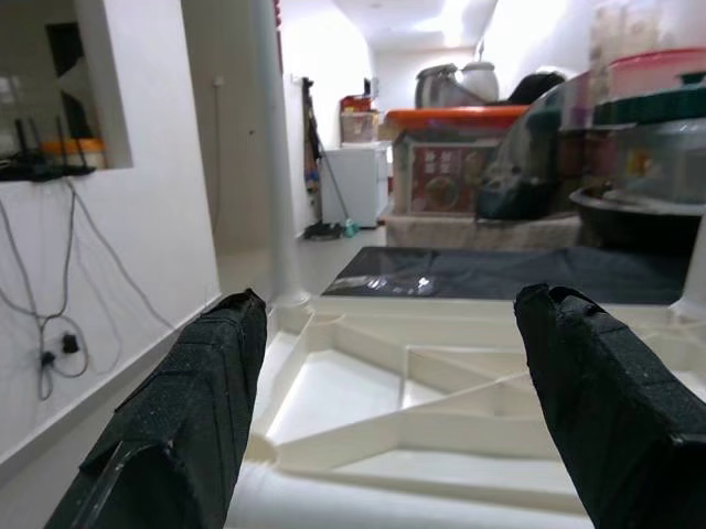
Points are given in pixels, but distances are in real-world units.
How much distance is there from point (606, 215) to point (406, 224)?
49.1 cm

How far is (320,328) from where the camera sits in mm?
499

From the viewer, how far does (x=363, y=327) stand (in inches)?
20.03

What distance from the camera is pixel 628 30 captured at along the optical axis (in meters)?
1.29

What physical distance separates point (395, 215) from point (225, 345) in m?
1.21

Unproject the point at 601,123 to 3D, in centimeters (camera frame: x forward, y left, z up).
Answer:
(92.3, -50.5, 27.7)

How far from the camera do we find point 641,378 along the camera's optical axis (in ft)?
0.22

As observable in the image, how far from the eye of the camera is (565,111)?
1183 millimetres

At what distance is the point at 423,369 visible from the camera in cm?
42.4

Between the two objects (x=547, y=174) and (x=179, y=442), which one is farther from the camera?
(x=547, y=174)

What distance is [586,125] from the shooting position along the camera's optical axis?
1216 millimetres

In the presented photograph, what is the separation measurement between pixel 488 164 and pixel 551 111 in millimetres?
207

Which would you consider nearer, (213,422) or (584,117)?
(213,422)

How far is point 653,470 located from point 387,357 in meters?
0.40

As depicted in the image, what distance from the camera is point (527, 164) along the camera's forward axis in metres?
1.19

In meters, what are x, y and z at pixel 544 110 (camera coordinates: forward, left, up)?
(1.153, -0.484, 0.380)

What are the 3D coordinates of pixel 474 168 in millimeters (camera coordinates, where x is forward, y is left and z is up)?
(1188, -316, 240)

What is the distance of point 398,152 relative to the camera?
1.25 meters

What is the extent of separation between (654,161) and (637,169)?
0.06 meters

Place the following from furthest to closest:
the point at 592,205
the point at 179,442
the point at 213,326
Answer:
the point at 592,205, the point at 213,326, the point at 179,442

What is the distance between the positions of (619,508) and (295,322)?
1.539ft

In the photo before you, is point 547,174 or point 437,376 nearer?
point 437,376

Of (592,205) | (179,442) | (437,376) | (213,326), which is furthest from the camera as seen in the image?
(592,205)
